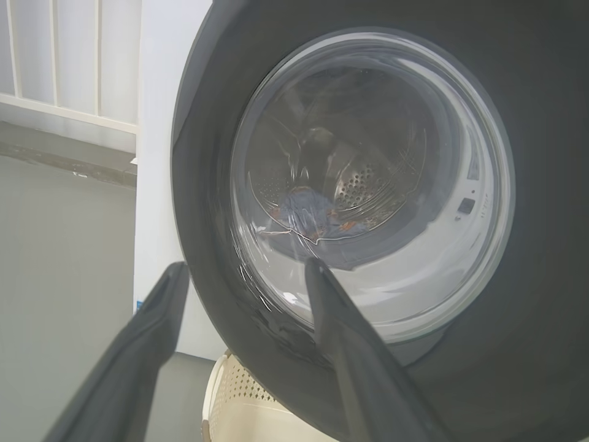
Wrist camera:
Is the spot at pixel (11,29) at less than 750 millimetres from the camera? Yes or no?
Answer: No.
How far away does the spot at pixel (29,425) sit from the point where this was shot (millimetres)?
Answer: 402 millimetres.
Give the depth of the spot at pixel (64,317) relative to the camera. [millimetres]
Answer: 602 millimetres.
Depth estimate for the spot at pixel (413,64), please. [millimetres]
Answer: 393 millimetres.
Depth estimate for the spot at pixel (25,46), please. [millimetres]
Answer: 1061 millimetres.
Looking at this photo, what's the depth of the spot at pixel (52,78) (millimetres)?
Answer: 1115 millimetres.
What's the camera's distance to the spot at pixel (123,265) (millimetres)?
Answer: 811 millimetres.
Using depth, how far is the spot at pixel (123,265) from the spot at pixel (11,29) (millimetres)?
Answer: 1100 millimetres.
